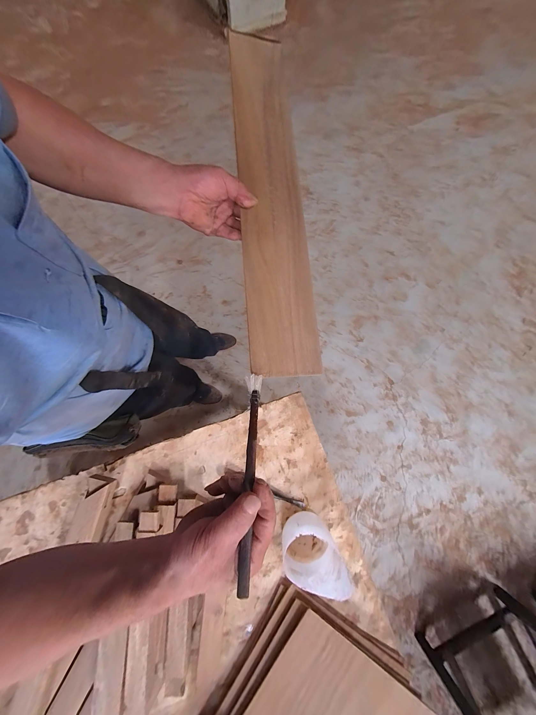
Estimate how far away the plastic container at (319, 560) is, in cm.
41.8
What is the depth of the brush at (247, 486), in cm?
23.9
